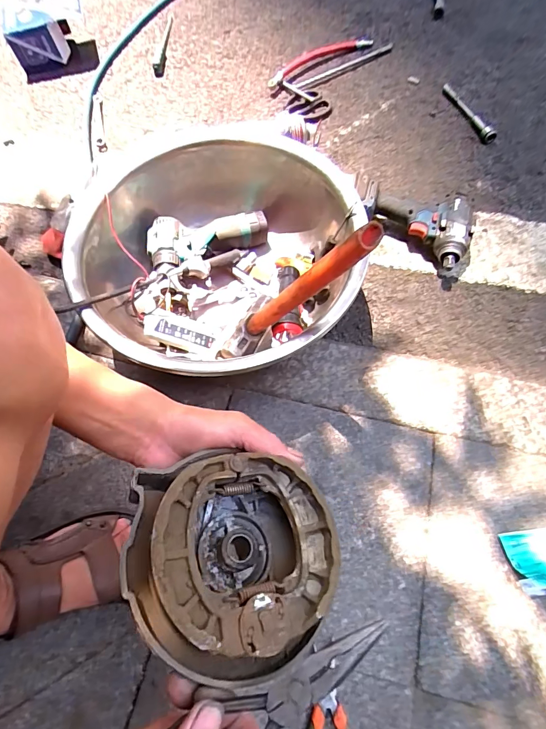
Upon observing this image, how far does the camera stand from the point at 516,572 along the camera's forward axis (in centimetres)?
46.8

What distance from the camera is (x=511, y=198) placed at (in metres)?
0.719

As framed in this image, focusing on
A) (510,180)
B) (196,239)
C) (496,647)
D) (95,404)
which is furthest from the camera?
(510,180)

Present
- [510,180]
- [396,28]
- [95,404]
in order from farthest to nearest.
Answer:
[396,28] > [510,180] > [95,404]

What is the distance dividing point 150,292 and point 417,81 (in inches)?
31.00

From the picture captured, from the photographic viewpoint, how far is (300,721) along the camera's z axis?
41.7cm

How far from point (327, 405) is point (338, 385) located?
3.7cm

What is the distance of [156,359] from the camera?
1.514 ft

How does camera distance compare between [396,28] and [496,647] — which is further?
[396,28]

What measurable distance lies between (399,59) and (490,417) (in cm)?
87.6

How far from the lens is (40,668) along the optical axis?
0.436m

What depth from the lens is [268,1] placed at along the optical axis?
105.3 cm

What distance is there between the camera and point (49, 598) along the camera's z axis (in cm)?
41.0

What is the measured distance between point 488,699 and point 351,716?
151mm

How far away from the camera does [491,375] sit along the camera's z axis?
58.6 cm

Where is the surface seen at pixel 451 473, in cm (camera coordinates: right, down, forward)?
(24.5, 14.9, 52.5)

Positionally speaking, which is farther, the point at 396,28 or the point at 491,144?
the point at 396,28

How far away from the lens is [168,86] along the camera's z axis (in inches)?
35.79

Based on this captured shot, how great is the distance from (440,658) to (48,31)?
1.420 m

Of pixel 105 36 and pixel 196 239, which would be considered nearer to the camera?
pixel 196 239

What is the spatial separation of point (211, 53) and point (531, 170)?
0.810 meters

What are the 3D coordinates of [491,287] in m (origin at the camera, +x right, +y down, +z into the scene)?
(0.366, -0.129, 0.640)

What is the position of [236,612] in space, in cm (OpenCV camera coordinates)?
(-2.2, 15.0, 23.3)
